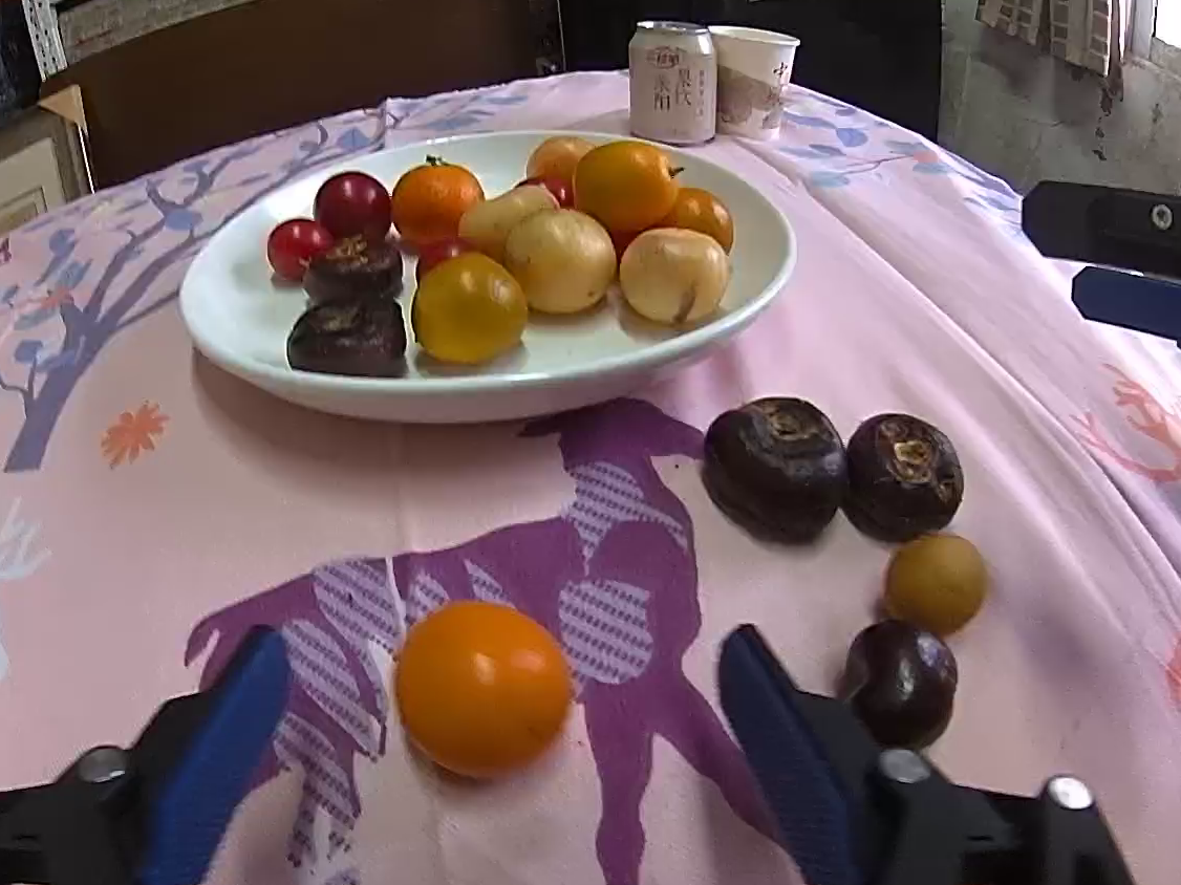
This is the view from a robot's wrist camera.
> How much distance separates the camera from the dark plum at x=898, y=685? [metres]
0.113
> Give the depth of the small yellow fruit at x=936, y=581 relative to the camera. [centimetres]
13.0
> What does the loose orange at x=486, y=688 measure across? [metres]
0.036
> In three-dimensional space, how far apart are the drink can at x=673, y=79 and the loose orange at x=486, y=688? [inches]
16.8
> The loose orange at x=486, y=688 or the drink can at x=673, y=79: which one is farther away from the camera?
drink can
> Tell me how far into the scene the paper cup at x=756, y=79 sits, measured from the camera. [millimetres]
384
